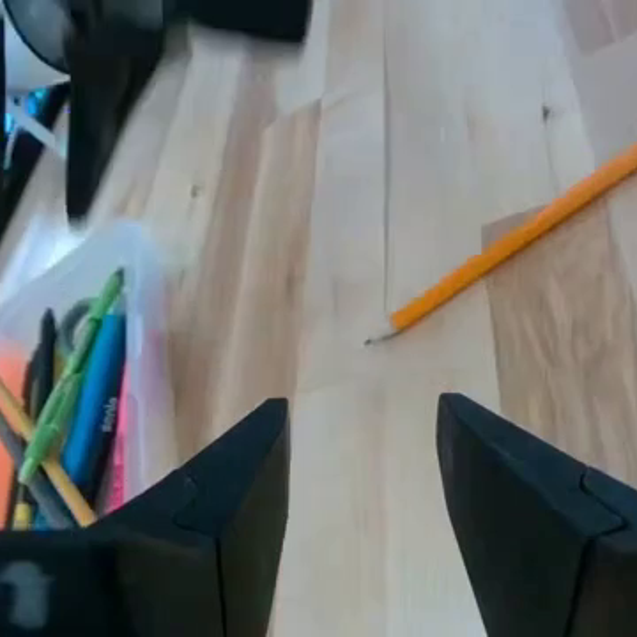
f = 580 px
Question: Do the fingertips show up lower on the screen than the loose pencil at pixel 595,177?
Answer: Yes.

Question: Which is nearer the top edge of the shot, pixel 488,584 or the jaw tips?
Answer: The jaw tips are nearer the top of the shot than pixel 488,584.

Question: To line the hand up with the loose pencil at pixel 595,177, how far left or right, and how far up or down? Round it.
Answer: 0.09 m to the right and 0.03 m up in the gripper's frame.

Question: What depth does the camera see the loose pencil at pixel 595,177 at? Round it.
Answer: Maybe 0.21 m.

